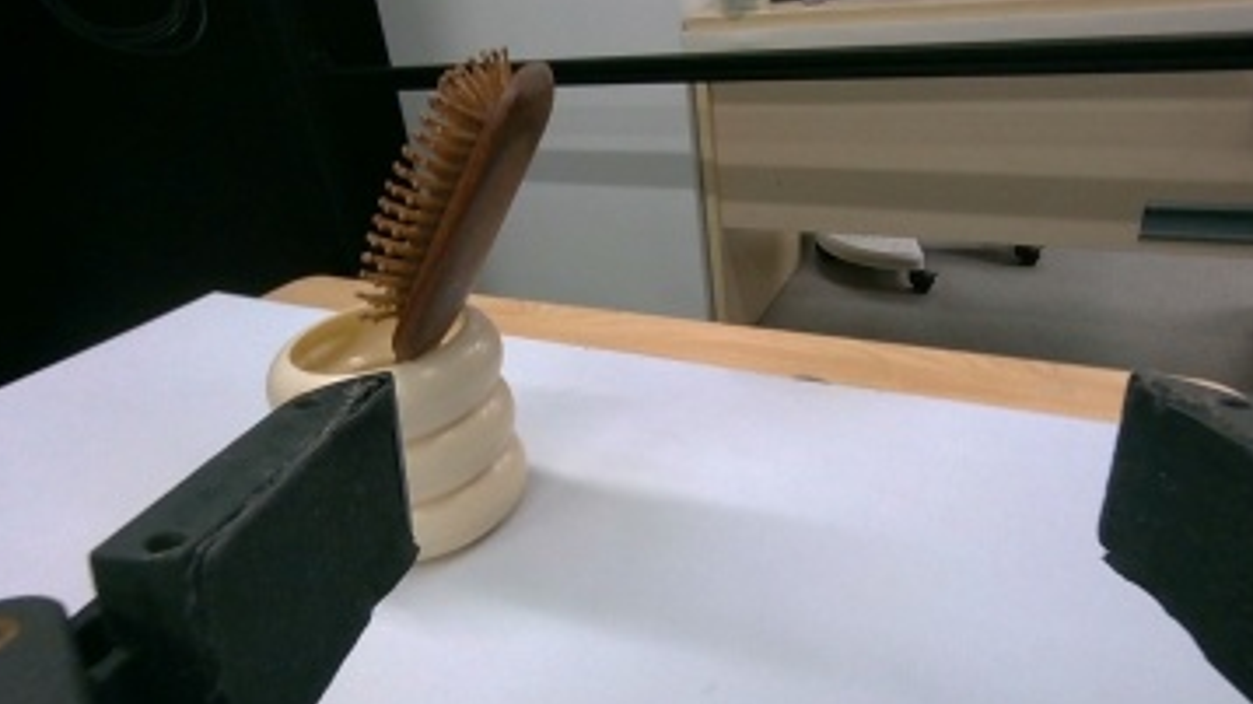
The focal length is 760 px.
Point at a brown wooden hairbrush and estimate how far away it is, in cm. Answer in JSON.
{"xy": [460, 166], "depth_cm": 27.6}
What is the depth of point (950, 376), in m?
0.489
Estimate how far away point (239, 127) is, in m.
1.473
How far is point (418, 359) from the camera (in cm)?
31.7
